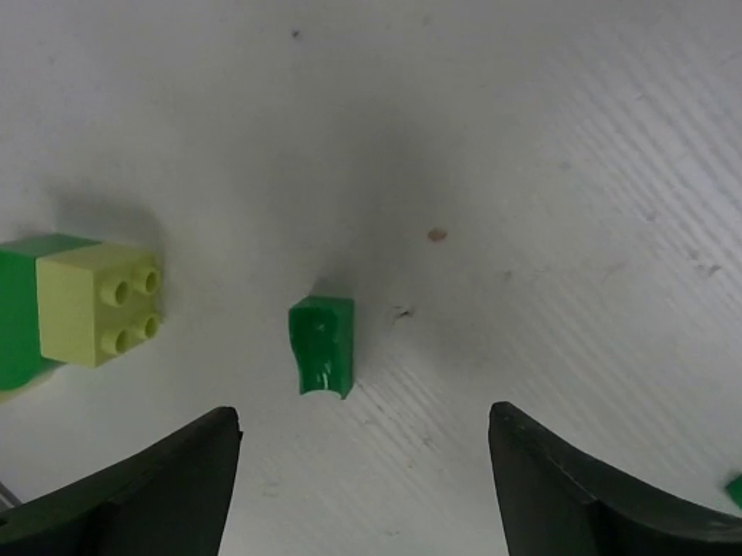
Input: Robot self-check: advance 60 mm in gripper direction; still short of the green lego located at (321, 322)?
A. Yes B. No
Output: B
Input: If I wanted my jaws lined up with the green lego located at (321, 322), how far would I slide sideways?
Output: 13 mm to the left
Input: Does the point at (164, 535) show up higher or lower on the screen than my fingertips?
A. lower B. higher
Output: A
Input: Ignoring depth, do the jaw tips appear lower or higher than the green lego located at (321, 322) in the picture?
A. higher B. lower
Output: B
